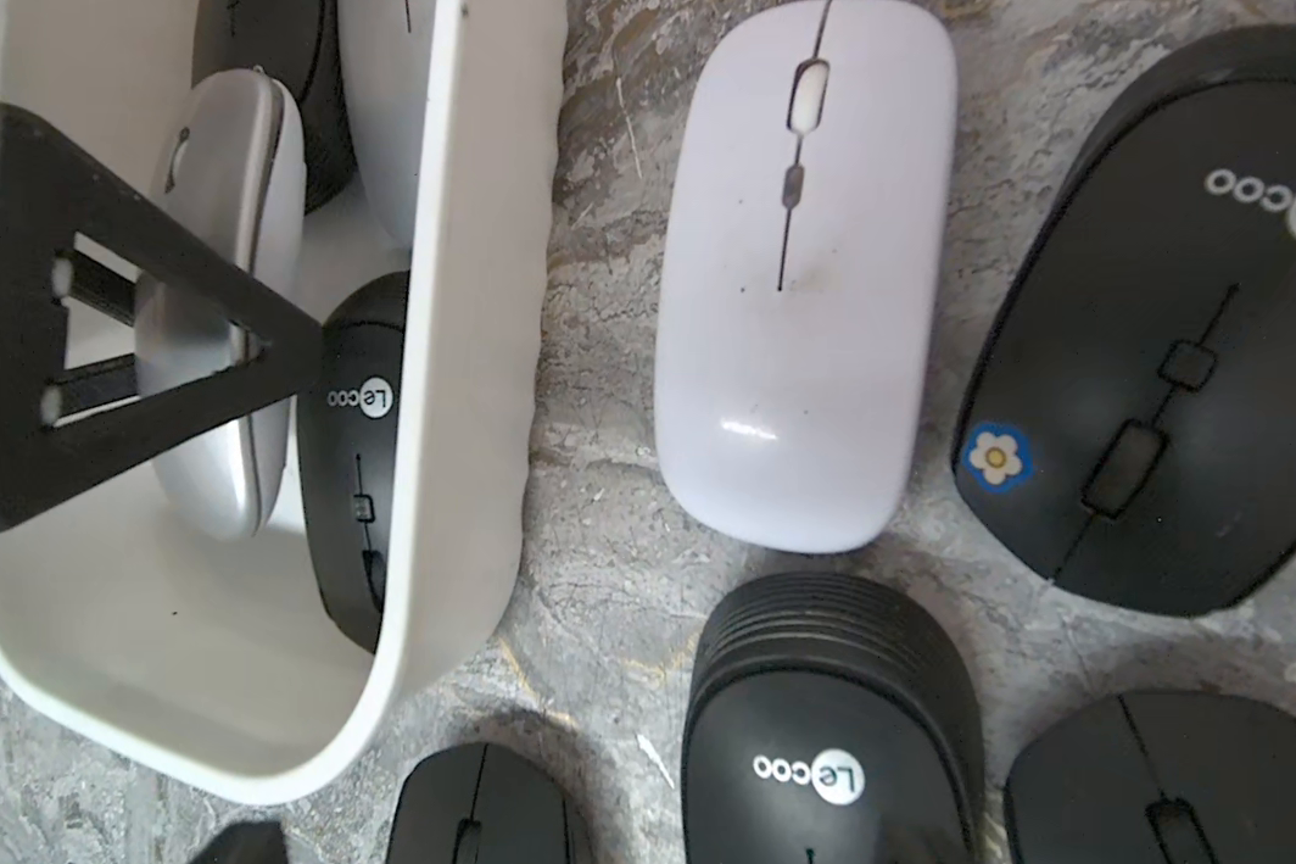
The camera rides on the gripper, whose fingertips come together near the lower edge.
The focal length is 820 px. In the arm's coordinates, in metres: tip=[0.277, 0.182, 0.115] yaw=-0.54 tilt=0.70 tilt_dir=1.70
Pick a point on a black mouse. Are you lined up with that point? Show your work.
Black mouse: pixel (1246, 282)
Spot straight below the gripper: (768, 698)
Offset right in the image ≈ 0.078 m
Offset up in the image ≈ 0.071 m
Image right, in the arm's axes = (cos(yaw), sin(yaw)) = (cos(-0.54), sin(-0.54)) = (0.858, -0.514)
Image up, in the arm's axes = (-sin(yaw), cos(yaw)) = (0.514, 0.858)
Move = offset right · image right + offset up · image up = 0.078 · (0.858, -0.514) + 0.071 · (0.514, 0.858) = (0.103, 0.021) m
Target = tip + move = (0.277, 0.182) + (0.103, 0.021) = (0.380, 0.203) m
Length of the move = √(0.103² + 0.021²) = 0.105 m
Lined up (within 0.02 m)? 0.105 ≥ 0.02, so no
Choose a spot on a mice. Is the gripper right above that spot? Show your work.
Mice: pixel (799, 272)
Spot straight below the gripper: (768, 698)
Offset right in the image ≈ 0.006 m
Offset up in the image ≈ 0.080 m
Image right, in the arm's axes = (cos(yaw), sin(yaw)) = (cos(-0.54), sin(-0.54)) = (0.858, -0.514)
Image up, in the arm's axes = (-sin(yaw), cos(yaw)) = (0.514, 0.858)
Move = offset right · image right + offset up · image up = 0.006 · (0.858, -0.514) + 0.080 · (0.514, 0.858) = (0.046, 0.066) m
Target = tip + move = (0.277, 0.182) + (0.046, 0.066) = (0.323, 0.248) m
Length of the move = √(0.046² + 0.066²) = 0.080 m
Lined up (within 0.02 m)? 0.080 ≥ 0.02, so no
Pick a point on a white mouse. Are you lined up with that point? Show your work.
White mouse: pixel (232, 166)
Spot straight below the gripper: (768, 698)
Offset right in the image ≈ -0.113 m
Offset up in the image ≈ 0.106 m
Image right, in the arm's axes = (cos(yaw), sin(yaw)) = (cos(-0.54), sin(-0.54)) = (0.858, -0.514)
Image up, in the arm's axes = (-sin(yaw), cos(yaw)) = (0.514, 0.858)
Move = offset right · image right + offset up · image up = -0.113 · (0.858, -0.514) + 0.106 · (0.514, 0.858) = (-0.042, 0.149) m
Target = tip + move = (0.277, 0.182) + (-0.042, 0.149) = (0.235, 0.331) m
Length of the move = √((-0.042)² + 0.149²) = 0.155 m
Lined up (within 0.02 m)? 0.155 ≥ 0.02, so no
